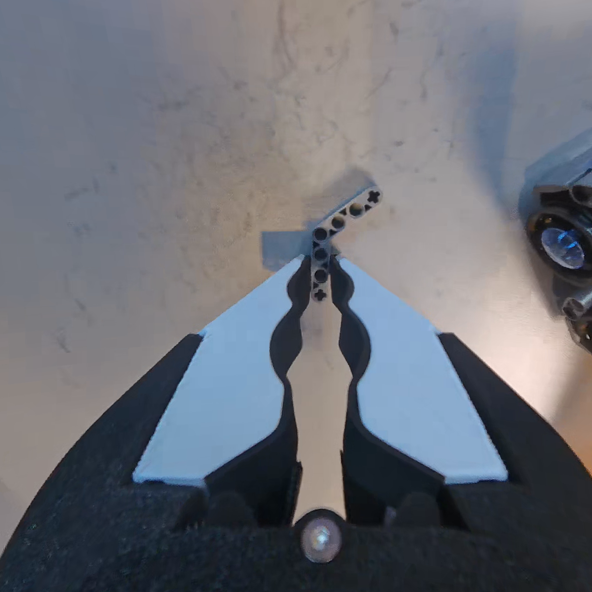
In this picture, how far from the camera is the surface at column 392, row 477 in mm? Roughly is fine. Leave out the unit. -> 68
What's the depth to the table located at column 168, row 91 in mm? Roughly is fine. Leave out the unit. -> 140
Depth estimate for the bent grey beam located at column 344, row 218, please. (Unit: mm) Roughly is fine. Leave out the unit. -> 147
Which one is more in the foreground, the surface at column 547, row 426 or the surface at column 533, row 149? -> surface at column 547, row 426
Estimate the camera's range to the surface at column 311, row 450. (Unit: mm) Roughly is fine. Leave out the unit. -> 187
